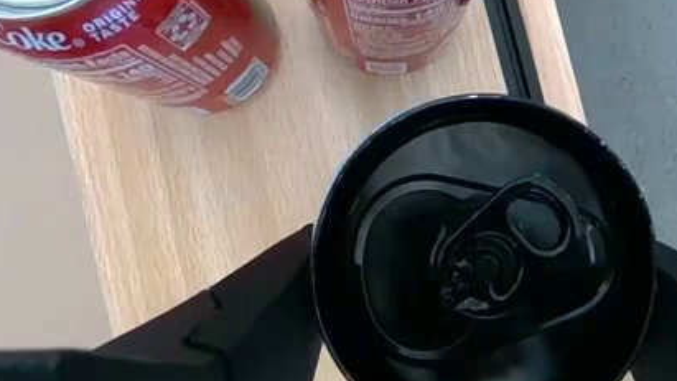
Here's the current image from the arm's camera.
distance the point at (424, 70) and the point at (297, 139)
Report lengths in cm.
They're about 6.3 cm apart.
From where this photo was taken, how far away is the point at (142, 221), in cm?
That's 24.2 cm.
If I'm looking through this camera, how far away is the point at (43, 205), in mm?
I'd estimate 292 mm.
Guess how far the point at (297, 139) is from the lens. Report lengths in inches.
Somewhere near 9.3 in.
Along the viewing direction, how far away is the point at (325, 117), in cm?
Maybe 23.5 cm.
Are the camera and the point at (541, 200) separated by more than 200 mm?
no
